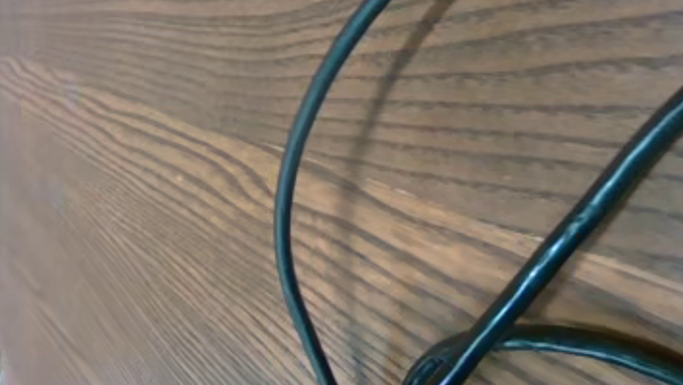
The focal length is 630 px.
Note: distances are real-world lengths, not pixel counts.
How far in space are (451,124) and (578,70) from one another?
0.107ft

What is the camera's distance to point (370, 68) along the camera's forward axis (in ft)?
0.523

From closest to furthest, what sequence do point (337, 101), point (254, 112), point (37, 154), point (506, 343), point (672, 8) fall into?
1. point (672, 8)
2. point (506, 343)
3. point (337, 101)
4. point (254, 112)
5. point (37, 154)

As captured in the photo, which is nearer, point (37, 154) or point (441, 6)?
point (441, 6)

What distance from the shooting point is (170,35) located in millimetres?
262

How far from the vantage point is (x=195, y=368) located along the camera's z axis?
0.252 metres

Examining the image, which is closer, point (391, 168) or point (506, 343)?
point (506, 343)

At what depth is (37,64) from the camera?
458mm

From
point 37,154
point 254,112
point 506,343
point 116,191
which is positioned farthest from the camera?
point 37,154

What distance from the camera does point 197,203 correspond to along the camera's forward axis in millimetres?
246

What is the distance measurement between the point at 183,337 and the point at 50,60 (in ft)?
0.836

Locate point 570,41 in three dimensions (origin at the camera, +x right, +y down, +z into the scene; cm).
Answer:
(4.2, -2.8, 11.3)

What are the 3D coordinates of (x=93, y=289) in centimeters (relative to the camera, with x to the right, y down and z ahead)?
(-14.1, 5.6, 36.6)

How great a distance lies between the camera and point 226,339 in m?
0.229

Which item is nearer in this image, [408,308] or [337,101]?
[408,308]

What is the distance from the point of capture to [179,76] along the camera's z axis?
10.01 inches

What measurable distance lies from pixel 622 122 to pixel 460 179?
39 millimetres

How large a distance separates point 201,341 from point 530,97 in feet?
0.568

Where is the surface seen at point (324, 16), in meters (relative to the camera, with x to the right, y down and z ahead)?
(-0.004, -0.049, 0.175)

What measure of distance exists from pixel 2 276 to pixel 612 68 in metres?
0.637

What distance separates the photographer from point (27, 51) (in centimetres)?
48.6

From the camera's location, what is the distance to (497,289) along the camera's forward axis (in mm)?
128

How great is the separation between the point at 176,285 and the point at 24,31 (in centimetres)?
32.5
